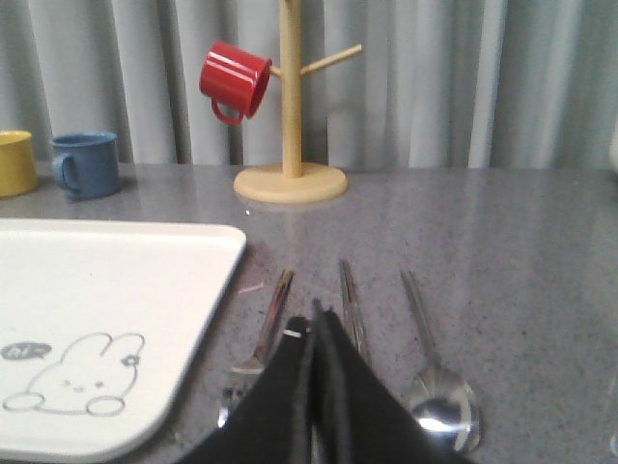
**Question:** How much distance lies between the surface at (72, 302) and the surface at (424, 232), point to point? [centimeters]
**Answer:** 32.2 centimeters

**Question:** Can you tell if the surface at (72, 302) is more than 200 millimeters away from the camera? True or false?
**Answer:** true

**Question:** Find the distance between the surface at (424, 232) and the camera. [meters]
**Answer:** 0.480 meters

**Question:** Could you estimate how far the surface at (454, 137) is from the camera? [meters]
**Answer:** 0.699 meters

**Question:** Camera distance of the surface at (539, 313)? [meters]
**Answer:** 0.341 meters

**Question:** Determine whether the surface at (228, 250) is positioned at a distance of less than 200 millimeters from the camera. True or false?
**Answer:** false

